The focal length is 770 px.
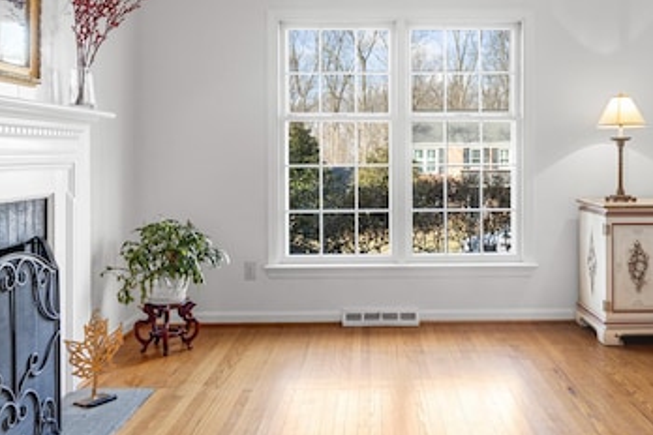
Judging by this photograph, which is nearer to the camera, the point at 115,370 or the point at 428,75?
the point at 115,370

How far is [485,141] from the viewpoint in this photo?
17.4 ft

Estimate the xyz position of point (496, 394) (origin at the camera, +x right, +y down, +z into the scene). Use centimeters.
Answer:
(83, 86, 375)

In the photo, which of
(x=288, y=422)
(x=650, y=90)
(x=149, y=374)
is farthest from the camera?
(x=650, y=90)

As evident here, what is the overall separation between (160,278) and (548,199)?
103 inches

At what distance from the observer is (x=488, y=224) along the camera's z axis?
535cm

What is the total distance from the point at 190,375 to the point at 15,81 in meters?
1.80

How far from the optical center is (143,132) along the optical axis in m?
5.28

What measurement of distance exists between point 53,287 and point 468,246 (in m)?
2.95

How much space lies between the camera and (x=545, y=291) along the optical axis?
17.3 ft

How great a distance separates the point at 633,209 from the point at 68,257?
320 centimetres

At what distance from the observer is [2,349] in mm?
2843

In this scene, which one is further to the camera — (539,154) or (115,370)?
(539,154)

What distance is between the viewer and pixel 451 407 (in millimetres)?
3573

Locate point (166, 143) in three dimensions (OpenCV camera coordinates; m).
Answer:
(-1.08, -0.51, 5.29)

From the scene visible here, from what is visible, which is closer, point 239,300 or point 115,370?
point 115,370

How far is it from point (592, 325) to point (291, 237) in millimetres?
2091

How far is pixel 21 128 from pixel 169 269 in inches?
63.1

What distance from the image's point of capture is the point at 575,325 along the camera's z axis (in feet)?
16.9

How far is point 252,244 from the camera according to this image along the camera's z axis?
5.30m

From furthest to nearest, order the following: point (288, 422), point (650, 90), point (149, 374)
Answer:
1. point (650, 90)
2. point (149, 374)
3. point (288, 422)

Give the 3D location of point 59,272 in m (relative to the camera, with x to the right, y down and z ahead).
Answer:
(-1.19, 0.24, 3.58)

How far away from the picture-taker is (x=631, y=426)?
3270 mm
